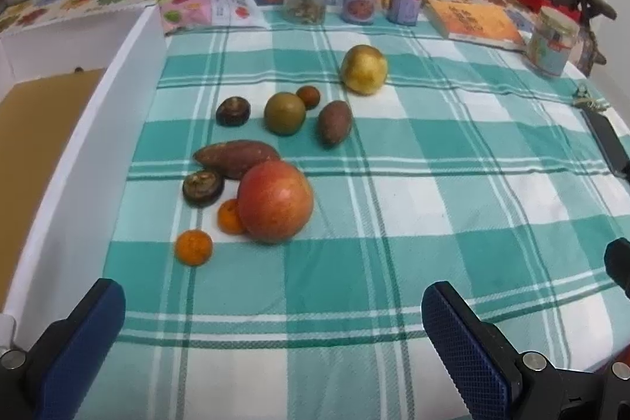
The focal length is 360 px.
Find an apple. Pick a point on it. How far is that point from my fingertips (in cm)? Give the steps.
Where the fingertips would meet: at (270, 274), depth ≈ 13.1 cm
Apple: at (274, 195), depth ≈ 28.2 cm
Ahead = object depth − fingertip depth = 28.2 − 13.1 = 15.1 cm
Right of the fingertips ≈ 0.2 cm
Down from the fingertips ≈ -2.3 cm
Distance = √(ahead² + right² + down²) = √(15.1² + 0.2² + (-2.3)²) = 15.3 cm
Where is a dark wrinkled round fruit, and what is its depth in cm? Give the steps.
Pixel: (202, 187)
Edge pixels: (182, 188), (223, 188)
Apparent size = 223 − 182 = 41 px
True size ≈ 4.0 cm
Distance = focal length × true size ÷ apparent size = 360 × 4.0 ÷ 41 = 35.1 cm
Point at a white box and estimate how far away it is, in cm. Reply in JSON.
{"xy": [65, 245], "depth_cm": 23.4}
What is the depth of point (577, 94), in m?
0.49
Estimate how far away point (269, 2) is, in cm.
86.7
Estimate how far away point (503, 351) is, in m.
0.07
